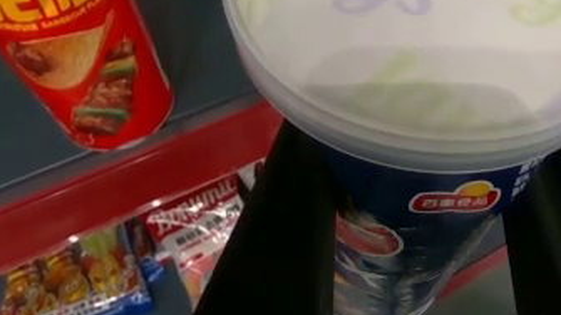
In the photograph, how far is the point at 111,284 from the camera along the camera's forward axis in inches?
27.42

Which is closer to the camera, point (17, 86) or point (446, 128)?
point (446, 128)

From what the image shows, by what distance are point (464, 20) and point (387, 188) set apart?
0.093 feet

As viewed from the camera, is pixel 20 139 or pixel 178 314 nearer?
pixel 20 139

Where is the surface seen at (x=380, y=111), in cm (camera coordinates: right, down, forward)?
(1.4, -0.6, 7.3)

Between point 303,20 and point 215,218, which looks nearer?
point 303,20

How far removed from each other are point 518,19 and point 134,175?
0.291m

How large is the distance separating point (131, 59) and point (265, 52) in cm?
21.9

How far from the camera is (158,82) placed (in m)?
0.316

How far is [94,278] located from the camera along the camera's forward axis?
0.700 meters

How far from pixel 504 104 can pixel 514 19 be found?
0.014m

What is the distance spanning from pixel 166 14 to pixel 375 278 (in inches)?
11.94

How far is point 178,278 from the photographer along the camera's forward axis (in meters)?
0.717

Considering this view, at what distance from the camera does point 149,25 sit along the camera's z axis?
37.9cm

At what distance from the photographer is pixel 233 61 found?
0.360 meters

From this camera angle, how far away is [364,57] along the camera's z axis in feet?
0.246

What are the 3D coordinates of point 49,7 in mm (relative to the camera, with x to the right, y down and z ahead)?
(-90, -60, 230)

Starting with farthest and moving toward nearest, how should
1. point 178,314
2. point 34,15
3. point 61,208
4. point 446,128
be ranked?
1. point 178,314
2. point 61,208
3. point 34,15
4. point 446,128

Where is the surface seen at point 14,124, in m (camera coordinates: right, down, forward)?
(-0.152, -0.020, 0.348)

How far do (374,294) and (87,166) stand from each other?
236mm

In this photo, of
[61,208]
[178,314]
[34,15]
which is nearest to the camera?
[34,15]

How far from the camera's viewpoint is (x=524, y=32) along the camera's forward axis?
0.238 feet

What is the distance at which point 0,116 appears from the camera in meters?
0.352
